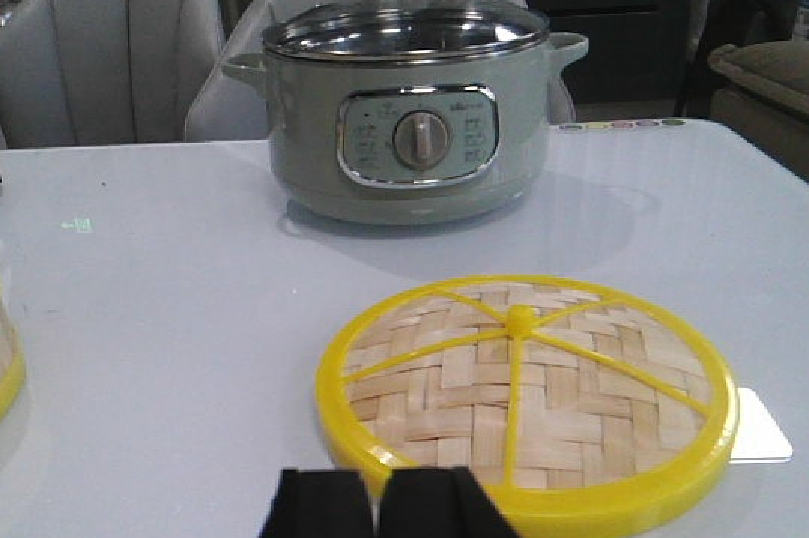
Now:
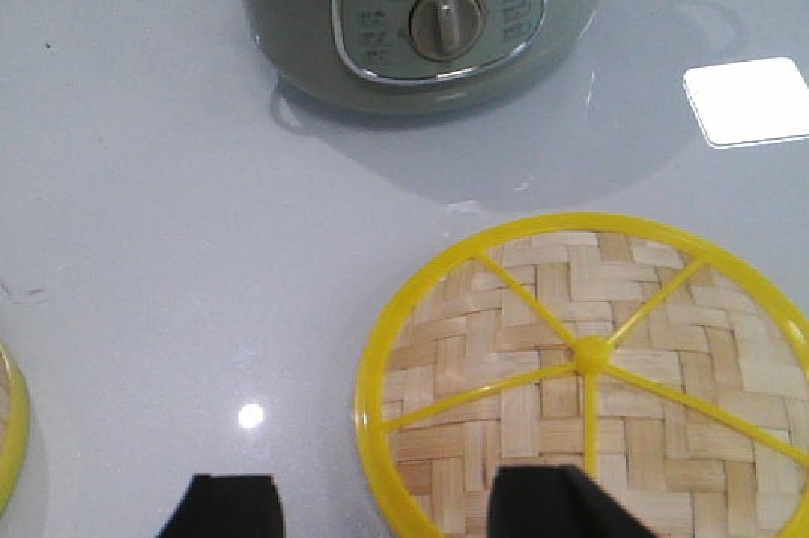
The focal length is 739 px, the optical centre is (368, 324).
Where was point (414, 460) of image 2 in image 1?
[365, 398]
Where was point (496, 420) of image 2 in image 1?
[438, 366]
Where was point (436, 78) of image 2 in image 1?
[413, 185]
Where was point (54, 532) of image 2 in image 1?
[24, 456]
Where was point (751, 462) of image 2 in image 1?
[653, 403]
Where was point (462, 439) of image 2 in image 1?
[408, 380]
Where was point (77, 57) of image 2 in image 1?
[126, 192]
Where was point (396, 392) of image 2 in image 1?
[355, 361]
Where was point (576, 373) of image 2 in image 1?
[507, 337]
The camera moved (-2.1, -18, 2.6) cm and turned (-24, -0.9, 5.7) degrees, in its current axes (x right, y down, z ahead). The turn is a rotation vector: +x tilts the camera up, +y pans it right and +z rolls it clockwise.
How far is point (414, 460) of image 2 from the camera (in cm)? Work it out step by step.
Match in image 1: (365, 398)
Lens distortion: small
With the camera's turn undone = (365, 398) rotated by (24, 0.9, -5.7) degrees = (369, 80)
Disparity in y = 80 - 460 = -380 px
Pixels from centre = 80 - 324 = -244 px
Depth = (focal length * move down - pixels from centre * move ahead) / disparity = (739 * (-18) - (-244) * 2.6) / (-380) = (-13302 - (-634.4)) / (-380) = -12667.6 / (-380) = 33.3 cm
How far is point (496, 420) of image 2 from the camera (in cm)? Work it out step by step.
Match in image 1: (438, 366)
Lens distortion: small
With the camera's turn undone = (438, 366) rotated by (24, 0.9, -5.7) degrees = (443, 36)
Disparity in y = 36 - 420 = -384 px
Pixels from centre = 36 - 324 = -288 px
Depth = (focal length * move down - pixels from centre * move ahead) / disparity = (739 * (-18) - (-288) * 2.6) / (-384) = (-13302 - (-748.8)) / (-384) = -12553.2 / (-384) = 32.7 cm
